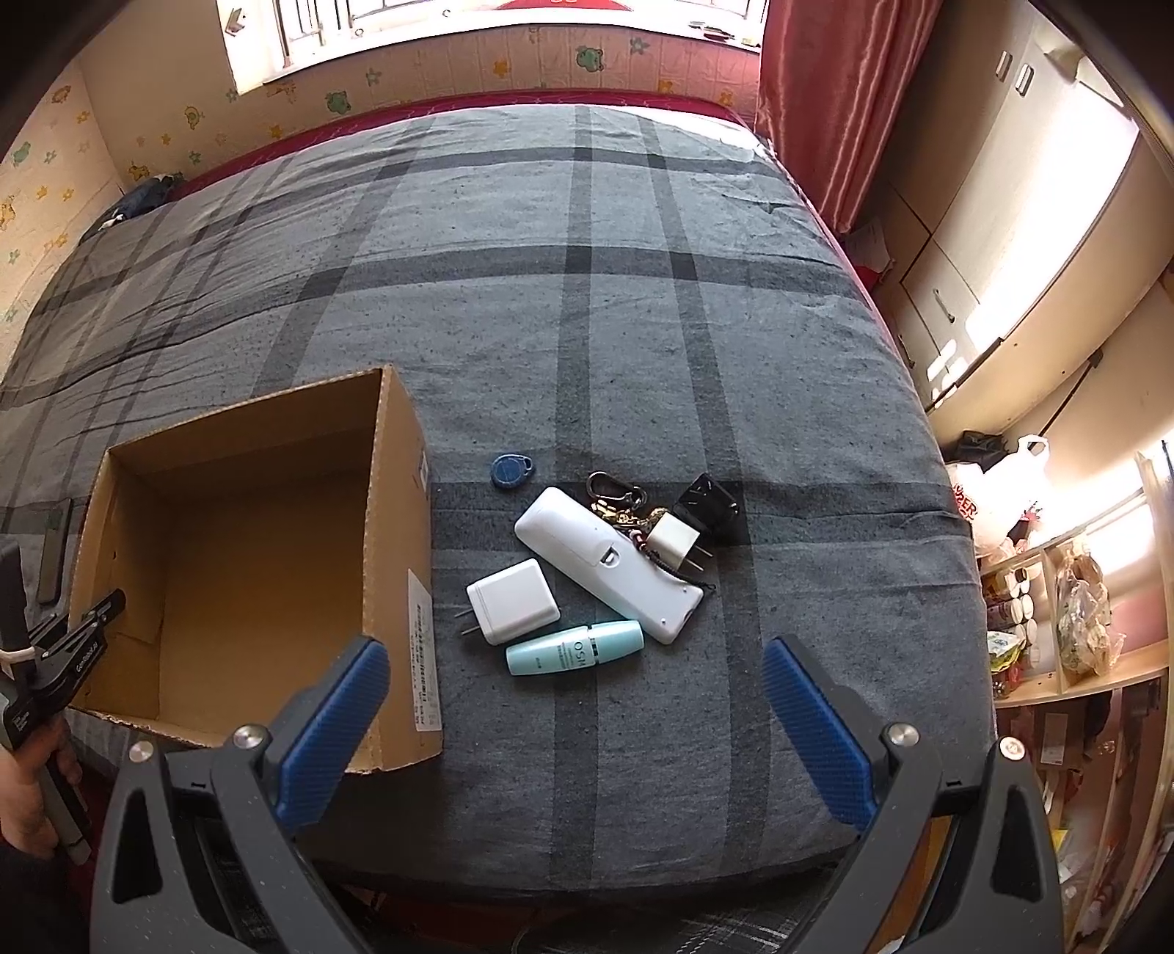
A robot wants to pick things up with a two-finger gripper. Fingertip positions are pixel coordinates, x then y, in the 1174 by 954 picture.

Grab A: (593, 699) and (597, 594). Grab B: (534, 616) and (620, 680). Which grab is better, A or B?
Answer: A

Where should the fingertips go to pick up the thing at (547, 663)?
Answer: [[575, 610], [586, 688]]

